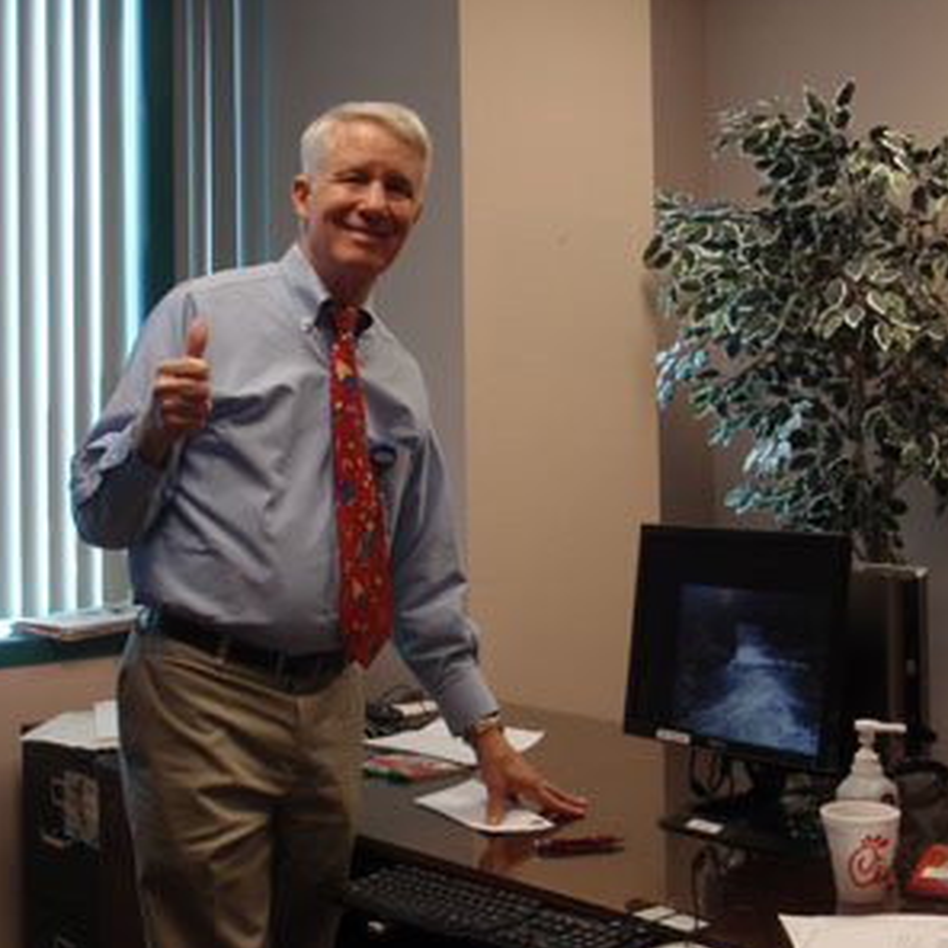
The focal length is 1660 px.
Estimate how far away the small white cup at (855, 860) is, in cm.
197.8
